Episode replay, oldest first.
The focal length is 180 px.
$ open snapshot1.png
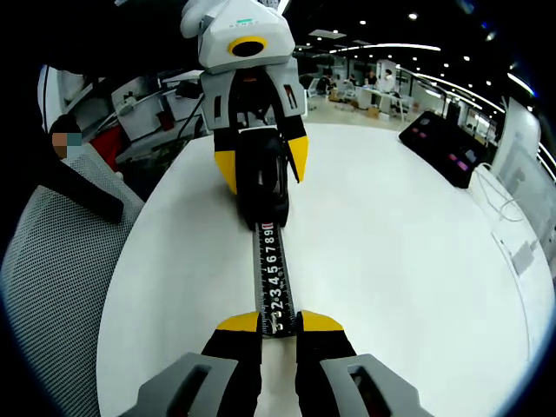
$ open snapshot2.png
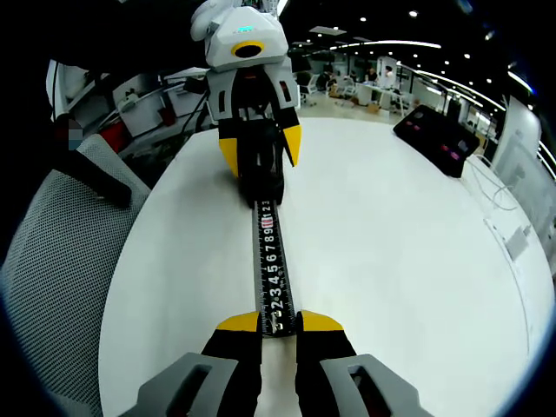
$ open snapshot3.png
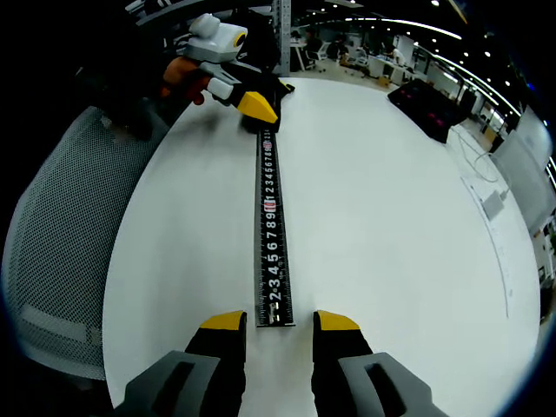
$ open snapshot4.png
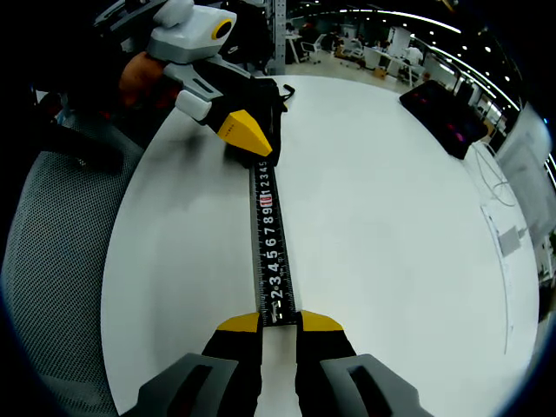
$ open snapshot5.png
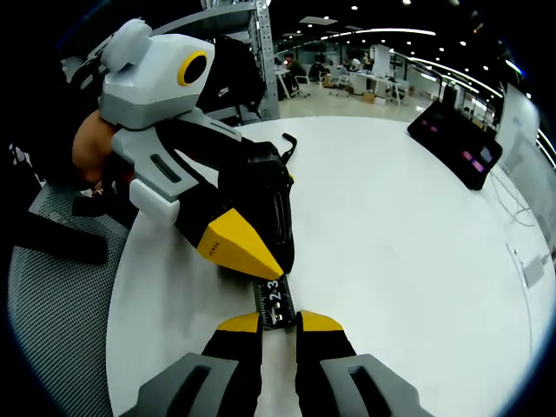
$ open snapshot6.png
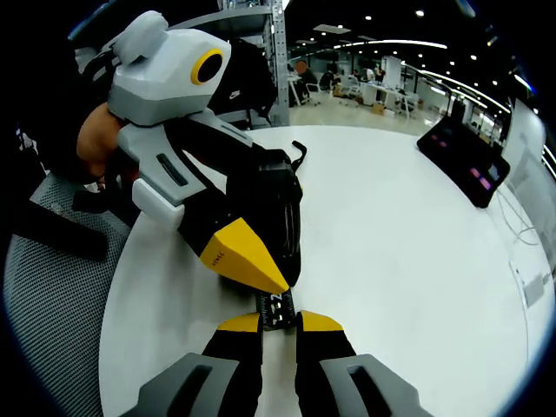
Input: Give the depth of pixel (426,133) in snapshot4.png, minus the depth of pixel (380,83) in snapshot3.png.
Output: -238.9 cm.
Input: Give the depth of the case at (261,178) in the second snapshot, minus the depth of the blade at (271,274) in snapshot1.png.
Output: 4.6 cm.
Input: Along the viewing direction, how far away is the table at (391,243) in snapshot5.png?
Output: 15.4 cm.
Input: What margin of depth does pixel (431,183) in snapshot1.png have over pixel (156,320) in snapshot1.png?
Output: 11.3 cm.
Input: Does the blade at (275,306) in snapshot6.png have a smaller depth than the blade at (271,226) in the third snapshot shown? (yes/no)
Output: Yes.
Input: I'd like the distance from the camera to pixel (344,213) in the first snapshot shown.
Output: 19.4 cm.
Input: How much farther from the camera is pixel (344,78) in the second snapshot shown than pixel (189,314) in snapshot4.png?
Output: 326.3 cm.
